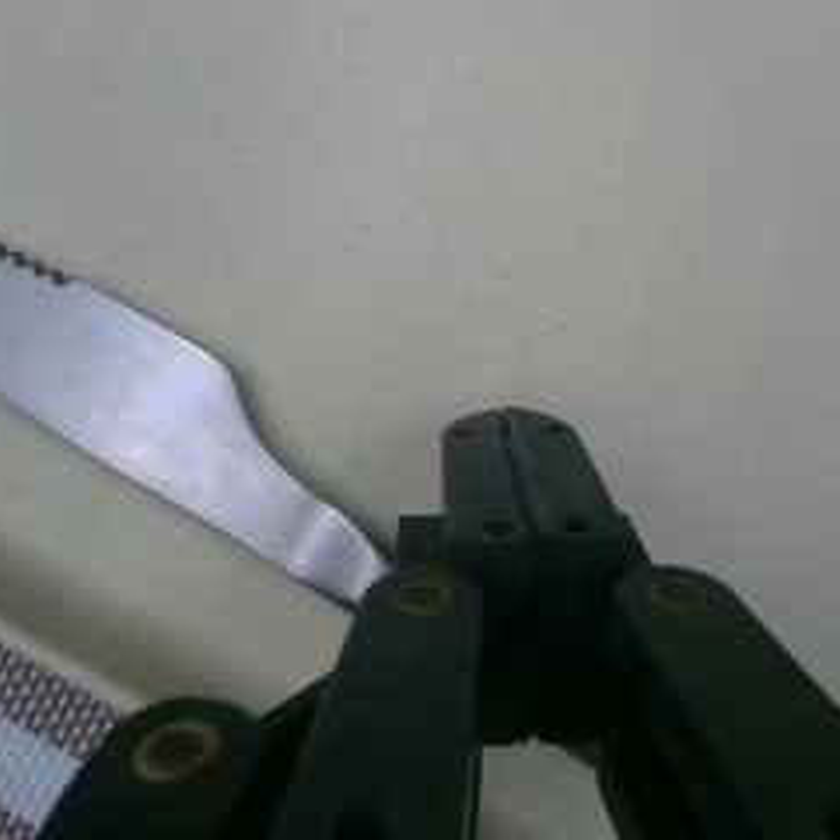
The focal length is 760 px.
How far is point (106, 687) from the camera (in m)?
0.11
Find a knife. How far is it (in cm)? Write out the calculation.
Location: (89, 365)
Opposite edges: (14, 403), (87, 283)
Size in the image = sqrt((87 - 14)^2 + (403 - 283)^2) = 140 px
True size: about 2.1 cm
Distance from the camera = focal length * true size / size in the image = 760 * 2.1 / 140 = 11.4 cm
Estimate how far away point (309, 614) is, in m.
0.11
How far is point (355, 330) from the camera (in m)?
0.11
